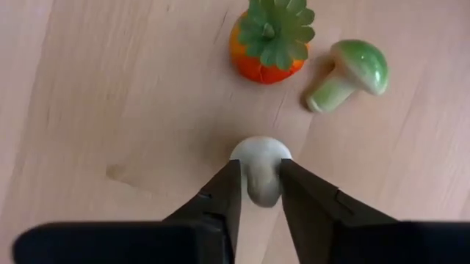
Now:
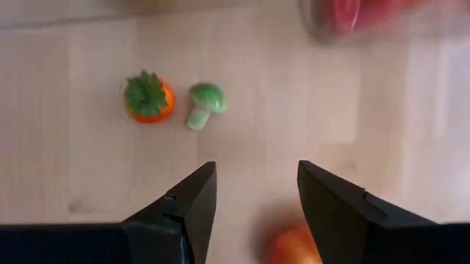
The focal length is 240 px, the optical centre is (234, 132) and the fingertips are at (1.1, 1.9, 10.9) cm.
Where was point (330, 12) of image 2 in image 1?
out of view
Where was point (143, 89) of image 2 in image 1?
[272, 20]
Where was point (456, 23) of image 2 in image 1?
out of view
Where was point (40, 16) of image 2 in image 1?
out of view
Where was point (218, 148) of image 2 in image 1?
[336, 149]
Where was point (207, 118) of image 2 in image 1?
[344, 98]
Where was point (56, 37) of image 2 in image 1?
out of view
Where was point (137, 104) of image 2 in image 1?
[257, 42]
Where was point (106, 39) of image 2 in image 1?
out of view
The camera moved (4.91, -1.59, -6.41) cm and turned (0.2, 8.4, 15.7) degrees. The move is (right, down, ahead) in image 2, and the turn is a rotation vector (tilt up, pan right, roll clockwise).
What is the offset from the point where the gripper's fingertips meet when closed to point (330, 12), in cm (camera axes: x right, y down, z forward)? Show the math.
Match in image 1: out of view, so can't triangulate
Estimated depth ≈ 18.9 cm
Right of the camera ≈ 7.7 cm
Down from the camera ≈ -9.6 cm
Offset = (right, down, depth) - fingertips = (7.7, -9.6, 18.9) - (1.1, 1.9, 10.9) = (6.6, -11.5, 8.0) cm
Between the fingers? no
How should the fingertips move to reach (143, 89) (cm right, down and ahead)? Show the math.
Match in image 1: (272, 20)
Lens distortion: small
With the camera's turn undone = (272, 20) rotated by (-0.2, -8.4, -15.7) degrees = (206, 20)
Disparity in y = 20 - 89 = -69 px
Pixels from centre = 20 - 132 = -112 px
Depth = (focal length * move down - pixels from centre * move ahead) / disparity = (240 * (-1.59) - (-112) * (-6.41)) / (-69) = (-381.6 - 717.92) / (-69) = -1099.52 / (-69) = 15.9 cm
Right of the camera = (x - centre x) * depth / focal length = (143 - 234) * 15.9 / 240 = -6.0 cm
Down from the camera = (y - centre y) * depth / focal length = (89 - 132) * 15.9 / 240 = -2.8 cm
Offset = (right, down, depth) - fingertips = (-6.0, -2.8, 15.9) - (1.1, 1.9, 10.9) = (-7.1, -4.7, 5.0) cm
Between the fingers? no
